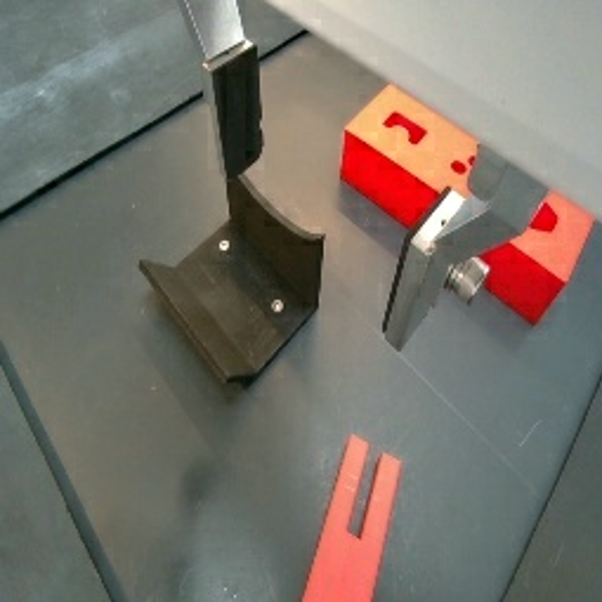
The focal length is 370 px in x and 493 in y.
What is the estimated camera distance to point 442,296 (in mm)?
355

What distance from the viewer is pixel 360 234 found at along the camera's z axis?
0.387 meters

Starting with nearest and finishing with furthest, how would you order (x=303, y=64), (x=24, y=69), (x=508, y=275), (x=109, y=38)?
1. (x=508, y=275)
2. (x=24, y=69)
3. (x=109, y=38)
4. (x=303, y=64)

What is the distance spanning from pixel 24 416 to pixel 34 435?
0.015m

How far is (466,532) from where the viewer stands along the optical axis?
26.3cm

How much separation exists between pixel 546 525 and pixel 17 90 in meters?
0.566

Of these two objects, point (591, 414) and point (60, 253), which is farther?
point (60, 253)

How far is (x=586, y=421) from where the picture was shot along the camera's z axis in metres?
0.293

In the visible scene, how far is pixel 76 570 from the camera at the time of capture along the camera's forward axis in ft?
0.750

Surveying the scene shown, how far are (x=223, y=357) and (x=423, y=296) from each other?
19.8 cm

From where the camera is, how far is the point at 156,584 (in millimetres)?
242

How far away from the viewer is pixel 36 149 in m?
0.391

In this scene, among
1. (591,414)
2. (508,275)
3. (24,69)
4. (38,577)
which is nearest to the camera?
(38,577)

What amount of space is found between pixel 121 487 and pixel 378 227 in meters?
0.297

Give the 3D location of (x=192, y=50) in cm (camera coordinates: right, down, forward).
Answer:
(-14.2, -24.5, 47.6)

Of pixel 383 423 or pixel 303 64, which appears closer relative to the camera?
pixel 383 423

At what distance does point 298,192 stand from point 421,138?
13.8 cm

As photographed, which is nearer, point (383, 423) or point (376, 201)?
point (383, 423)

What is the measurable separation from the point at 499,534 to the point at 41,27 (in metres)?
0.566

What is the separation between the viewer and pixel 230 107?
5.54 inches

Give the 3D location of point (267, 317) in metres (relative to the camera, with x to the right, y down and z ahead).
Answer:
(-0.030, 0.011, 0.329)

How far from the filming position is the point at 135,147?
43.9 centimetres

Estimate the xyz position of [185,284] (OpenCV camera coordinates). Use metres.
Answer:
(-0.107, -0.012, 0.339)
